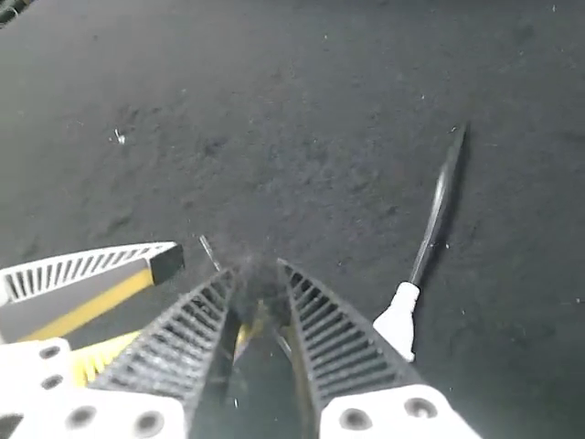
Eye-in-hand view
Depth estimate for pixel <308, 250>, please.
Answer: The camera is 10.0 inches from pixel <308, 250>.
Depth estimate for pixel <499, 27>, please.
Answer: The camera is 11.9 inches from pixel <499, 27>.
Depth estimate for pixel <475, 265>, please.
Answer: The camera is 8.9 inches from pixel <475, 265>.
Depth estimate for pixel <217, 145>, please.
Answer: The camera is 12.4 inches from pixel <217, 145>.
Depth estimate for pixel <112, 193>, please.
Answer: The camera is 12.5 inches from pixel <112, 193>.
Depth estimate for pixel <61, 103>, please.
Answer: The camera is 15.4 inches from pixel <61, 103>.
